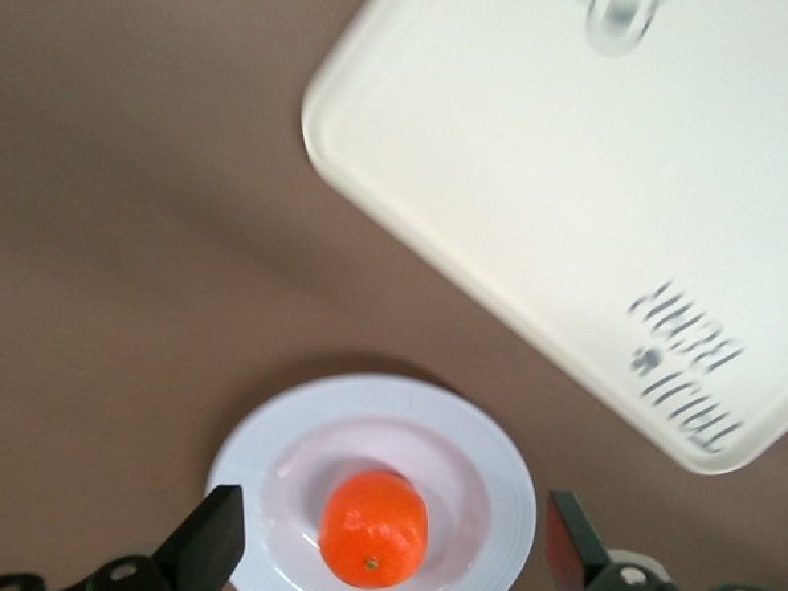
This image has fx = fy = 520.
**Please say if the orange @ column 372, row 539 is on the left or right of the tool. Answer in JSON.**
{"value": "left"}

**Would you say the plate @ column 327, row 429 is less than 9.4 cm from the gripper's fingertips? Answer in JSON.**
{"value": false}

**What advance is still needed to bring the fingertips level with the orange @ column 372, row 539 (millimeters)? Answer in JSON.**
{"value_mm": 149}

